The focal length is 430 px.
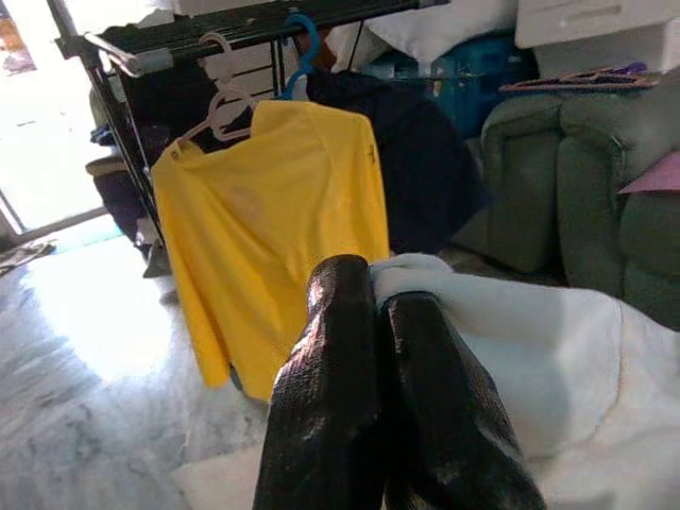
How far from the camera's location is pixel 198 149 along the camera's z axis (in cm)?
70.3

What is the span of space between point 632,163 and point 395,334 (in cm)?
103.3

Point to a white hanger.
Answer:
(215, 104)

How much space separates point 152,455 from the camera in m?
0.99

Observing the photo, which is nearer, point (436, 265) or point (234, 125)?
point (436, 265)

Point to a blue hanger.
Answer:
(313, 44)

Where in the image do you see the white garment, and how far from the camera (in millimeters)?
(511, 352), 94 millimeters

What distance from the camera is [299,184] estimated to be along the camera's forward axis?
0.62 m

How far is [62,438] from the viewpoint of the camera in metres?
1.07

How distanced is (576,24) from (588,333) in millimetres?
1225

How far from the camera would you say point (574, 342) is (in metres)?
0.10

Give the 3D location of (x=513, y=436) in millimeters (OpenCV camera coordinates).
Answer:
(25, 26, 61)

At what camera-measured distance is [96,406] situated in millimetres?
1149

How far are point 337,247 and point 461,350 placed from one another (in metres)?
0.56

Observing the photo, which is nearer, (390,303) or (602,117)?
(390,303)

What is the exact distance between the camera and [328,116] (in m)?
0.57

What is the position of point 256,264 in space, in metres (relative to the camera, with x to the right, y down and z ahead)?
(-0.142, 0.014, 0.713)

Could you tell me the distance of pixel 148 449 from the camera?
3.282 feet

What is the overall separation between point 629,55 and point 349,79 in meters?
0.81

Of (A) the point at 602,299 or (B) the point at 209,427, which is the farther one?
(B) the point at 209,427

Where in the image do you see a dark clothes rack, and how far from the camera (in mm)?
(243,27), 661 mm
